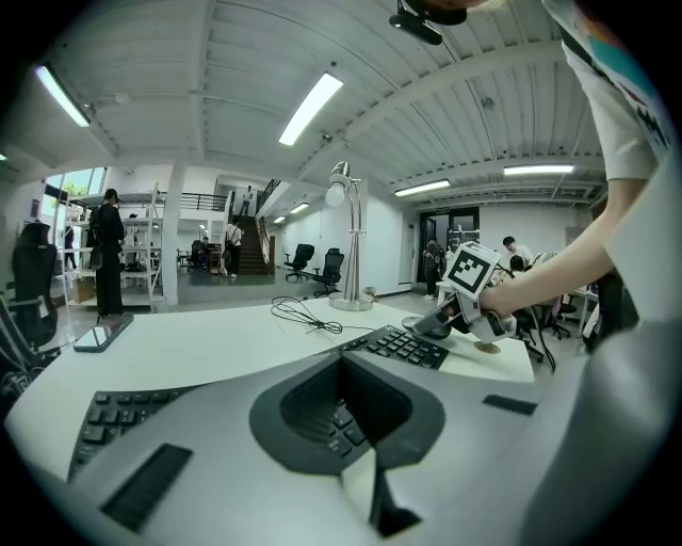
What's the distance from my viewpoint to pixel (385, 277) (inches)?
165.4
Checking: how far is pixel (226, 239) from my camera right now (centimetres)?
368.2
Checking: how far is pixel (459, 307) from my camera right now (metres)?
0.222
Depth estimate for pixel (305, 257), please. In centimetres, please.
456.3
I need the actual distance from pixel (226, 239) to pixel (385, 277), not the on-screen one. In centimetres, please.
433.0
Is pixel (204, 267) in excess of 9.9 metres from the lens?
No.
